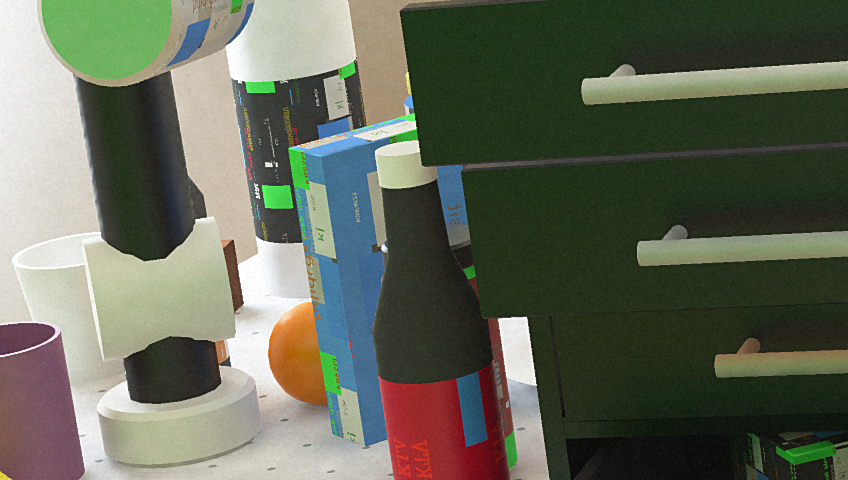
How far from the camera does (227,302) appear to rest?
202.0cm

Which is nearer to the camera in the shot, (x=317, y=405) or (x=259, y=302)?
(x=317, y=405)

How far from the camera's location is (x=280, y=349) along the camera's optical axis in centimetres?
208.5

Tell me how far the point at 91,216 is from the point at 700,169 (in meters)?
1.468

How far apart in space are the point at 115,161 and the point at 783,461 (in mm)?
521

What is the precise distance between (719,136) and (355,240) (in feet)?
1.837

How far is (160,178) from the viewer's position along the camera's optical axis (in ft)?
6.594

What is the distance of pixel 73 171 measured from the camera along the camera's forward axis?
2903 millimetres

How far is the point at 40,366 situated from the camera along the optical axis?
6.561ft

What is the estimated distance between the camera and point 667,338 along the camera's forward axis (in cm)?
165.5

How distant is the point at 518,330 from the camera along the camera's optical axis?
2205 mm

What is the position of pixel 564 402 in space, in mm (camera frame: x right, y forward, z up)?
(69, 1682, -80)

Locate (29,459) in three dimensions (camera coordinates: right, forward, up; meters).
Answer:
(-0.232, 2.005, -0.129)

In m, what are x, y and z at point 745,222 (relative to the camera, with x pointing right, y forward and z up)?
(0.143, 1.517, 0.008)

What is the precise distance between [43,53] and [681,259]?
1448 millimetres

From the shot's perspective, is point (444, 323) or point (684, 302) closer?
point (684, 302)

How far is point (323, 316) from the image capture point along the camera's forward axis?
6.618ft

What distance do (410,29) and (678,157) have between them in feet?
0.443

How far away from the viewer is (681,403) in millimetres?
1662

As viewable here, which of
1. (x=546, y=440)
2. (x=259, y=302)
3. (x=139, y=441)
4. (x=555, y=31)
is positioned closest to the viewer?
(x=555, y=31)

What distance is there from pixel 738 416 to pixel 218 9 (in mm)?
320

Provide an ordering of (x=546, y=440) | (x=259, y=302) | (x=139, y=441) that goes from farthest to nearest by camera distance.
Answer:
(x=259, y=302), (x=139, y=441), (x=546, y=440)

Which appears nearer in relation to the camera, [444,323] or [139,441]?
[444,323]
